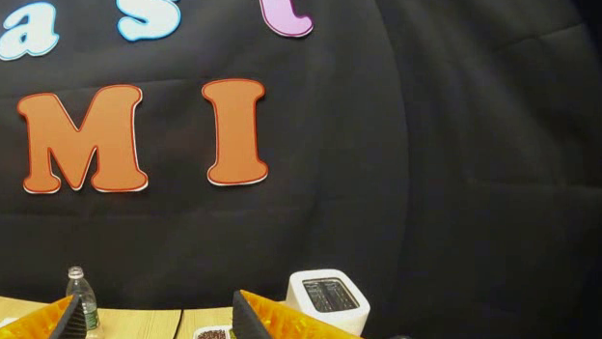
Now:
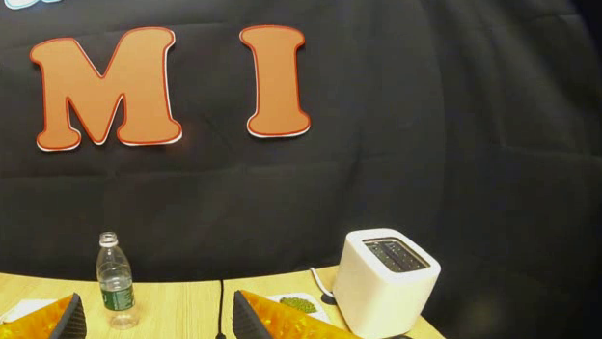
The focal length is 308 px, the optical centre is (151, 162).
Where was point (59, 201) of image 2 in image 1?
[42, 235]
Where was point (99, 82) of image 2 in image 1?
[76, 135]
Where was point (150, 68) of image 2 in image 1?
[119, 123]
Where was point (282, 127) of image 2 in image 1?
[240, 175]
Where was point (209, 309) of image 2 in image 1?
[165, 333]
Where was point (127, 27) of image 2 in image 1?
[101, 84]
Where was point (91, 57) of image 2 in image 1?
[69, 112]
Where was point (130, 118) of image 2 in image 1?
[102, 168]
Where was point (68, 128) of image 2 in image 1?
[49, 175]
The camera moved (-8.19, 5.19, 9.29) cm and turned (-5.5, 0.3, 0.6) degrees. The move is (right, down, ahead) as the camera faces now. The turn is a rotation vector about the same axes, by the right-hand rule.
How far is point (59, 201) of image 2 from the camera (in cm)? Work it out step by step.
In image 1: (42, 235)
Lens distortion: too large to triangulate
Depth ≈ 74.8 cm
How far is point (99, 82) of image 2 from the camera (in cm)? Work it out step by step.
In image 1: (76, 135)
Lens distortion: too large to triangulate
Depth ≈ 68.9 cm
